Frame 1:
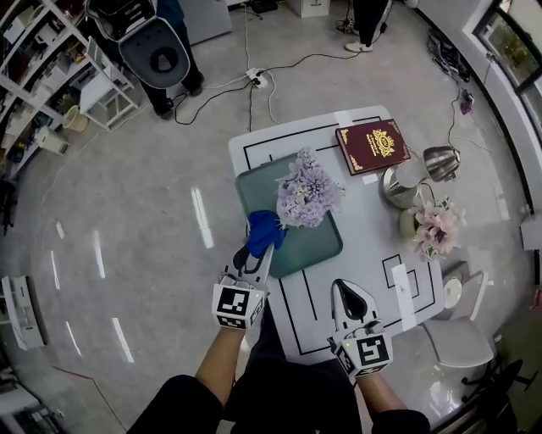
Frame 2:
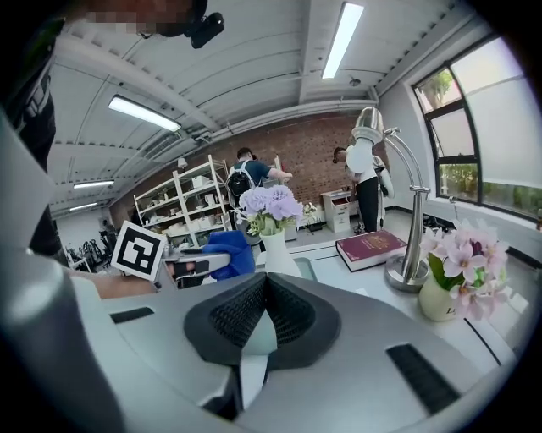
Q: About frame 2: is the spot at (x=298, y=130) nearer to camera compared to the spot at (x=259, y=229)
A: no
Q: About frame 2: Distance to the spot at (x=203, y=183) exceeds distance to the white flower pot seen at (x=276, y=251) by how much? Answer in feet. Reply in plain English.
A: The spot at (x=203, y=183) is farther by 7.2 ft.
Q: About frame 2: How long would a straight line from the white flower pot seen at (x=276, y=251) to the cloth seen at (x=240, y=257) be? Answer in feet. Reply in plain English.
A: Roughly 0.3 ft.
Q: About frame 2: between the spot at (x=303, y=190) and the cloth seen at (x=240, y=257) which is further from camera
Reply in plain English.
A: The spot at (x=303, y=190) is further away.
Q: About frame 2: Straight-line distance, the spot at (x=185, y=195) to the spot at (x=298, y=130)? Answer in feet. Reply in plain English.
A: Straight line: 9.3 ft.
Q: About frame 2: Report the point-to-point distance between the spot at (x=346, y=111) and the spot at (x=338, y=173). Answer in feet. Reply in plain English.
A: About 5.0 ft, straight-line.
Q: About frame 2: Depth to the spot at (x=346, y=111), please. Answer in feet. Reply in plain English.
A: The depth is 7.3 ft.
